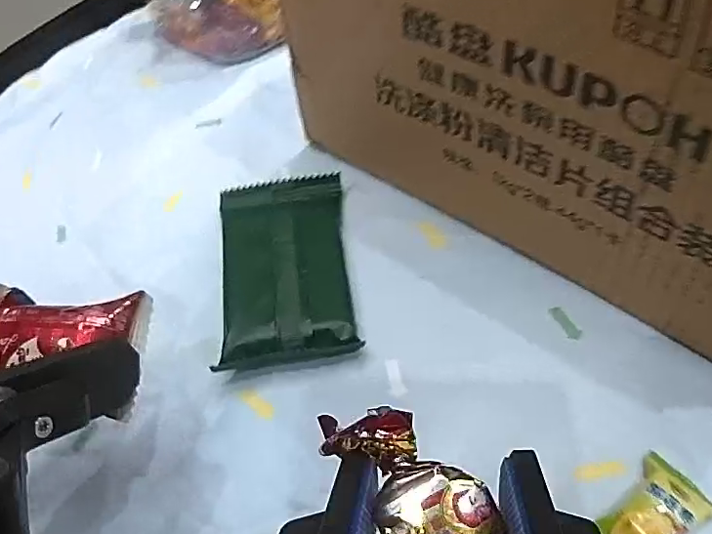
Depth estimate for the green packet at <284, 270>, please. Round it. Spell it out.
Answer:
nine inches
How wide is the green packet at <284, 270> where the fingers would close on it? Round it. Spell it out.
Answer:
two inches
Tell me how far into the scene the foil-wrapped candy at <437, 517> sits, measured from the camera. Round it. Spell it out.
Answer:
four inches
